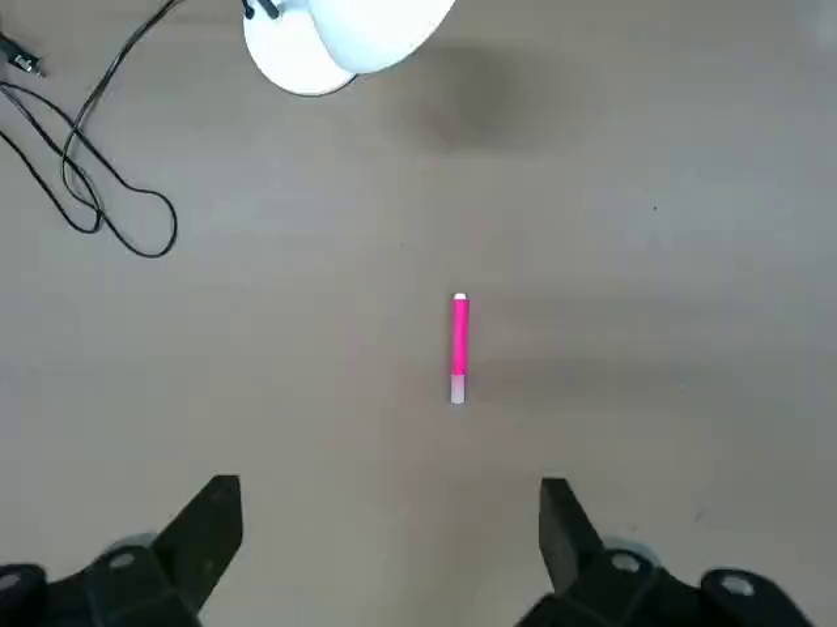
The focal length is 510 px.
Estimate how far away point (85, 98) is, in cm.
56.5
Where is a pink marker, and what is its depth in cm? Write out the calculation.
Pixel: (461, 301)
Endpoints: (459, 293), (459, 402)
Size in pixels = 402 - 293 = 109 px
True size ≈ 13.3 cm
Depth = focal length * true size / size in pixels = 510 * 13.3 / 109 = 62.2 cm
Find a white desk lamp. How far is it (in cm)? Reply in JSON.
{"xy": [309, 46], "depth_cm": 55.0}
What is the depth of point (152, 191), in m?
0.581
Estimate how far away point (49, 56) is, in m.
0.559
